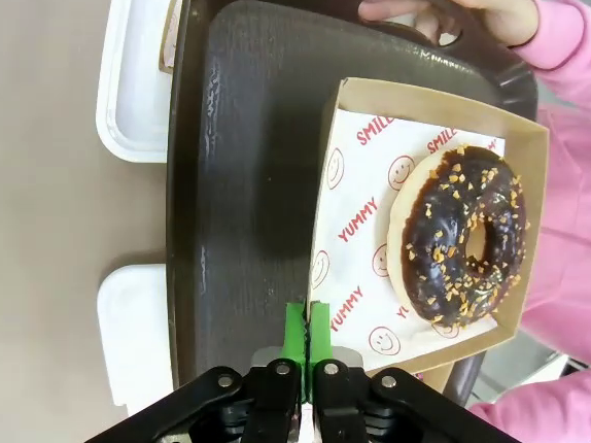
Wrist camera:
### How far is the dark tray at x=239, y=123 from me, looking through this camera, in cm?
approx. 19 cm

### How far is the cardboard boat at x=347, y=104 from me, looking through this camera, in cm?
approx. 16 cm

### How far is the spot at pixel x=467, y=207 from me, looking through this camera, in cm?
approx. 16 cm

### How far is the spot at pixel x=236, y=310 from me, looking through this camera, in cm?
approx. 22 cm

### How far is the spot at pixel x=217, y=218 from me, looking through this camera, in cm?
approx. 20 cm

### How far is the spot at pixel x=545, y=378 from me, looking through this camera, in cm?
approx. 115 cm

